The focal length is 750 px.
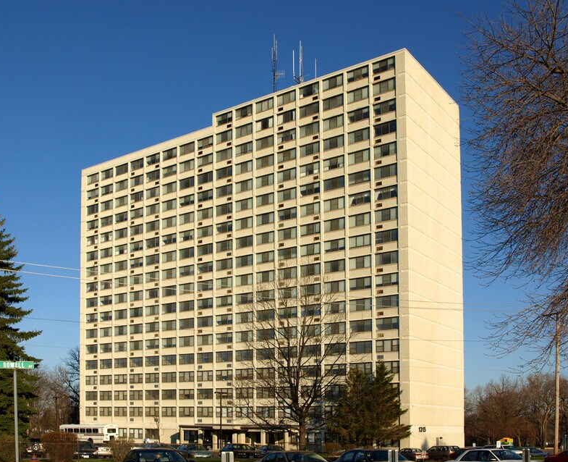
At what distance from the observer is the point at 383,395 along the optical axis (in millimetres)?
67434

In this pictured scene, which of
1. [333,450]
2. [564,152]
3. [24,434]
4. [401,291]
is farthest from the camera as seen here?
[401,291]

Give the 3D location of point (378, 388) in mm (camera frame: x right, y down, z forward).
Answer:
(8303, 13893, 66611)

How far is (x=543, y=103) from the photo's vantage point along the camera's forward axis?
15.4 metres

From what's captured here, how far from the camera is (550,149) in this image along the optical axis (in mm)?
15078

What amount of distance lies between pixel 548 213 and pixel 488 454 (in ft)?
68.2

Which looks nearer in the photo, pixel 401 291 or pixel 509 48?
pixel 509 48

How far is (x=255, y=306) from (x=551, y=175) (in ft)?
205

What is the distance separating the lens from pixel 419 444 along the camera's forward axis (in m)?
78.3

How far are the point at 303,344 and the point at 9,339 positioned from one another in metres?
21.6

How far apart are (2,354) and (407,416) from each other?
4141 cm

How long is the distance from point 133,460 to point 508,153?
46.9 ft

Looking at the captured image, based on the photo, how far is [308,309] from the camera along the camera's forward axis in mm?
77708

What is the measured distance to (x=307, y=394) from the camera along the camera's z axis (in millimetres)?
51656

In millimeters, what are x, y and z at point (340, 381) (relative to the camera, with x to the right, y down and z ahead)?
(5976, 15974, 79854)

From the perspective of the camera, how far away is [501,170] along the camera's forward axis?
51.2ft

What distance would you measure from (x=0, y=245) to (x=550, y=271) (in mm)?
48716

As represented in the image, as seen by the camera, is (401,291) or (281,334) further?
(401,291)

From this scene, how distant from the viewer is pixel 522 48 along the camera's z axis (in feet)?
49.8

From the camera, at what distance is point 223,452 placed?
1996 centimetres

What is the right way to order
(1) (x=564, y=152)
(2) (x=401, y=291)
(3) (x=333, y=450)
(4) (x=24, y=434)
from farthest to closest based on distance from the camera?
(2) (x=401, y=291) → (3) (x=333, y=450) → (4) (x=24, y=434) → (1) (x=564, y=152)

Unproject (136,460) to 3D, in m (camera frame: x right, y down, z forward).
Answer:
(-4.39, 6.83, 22.40)
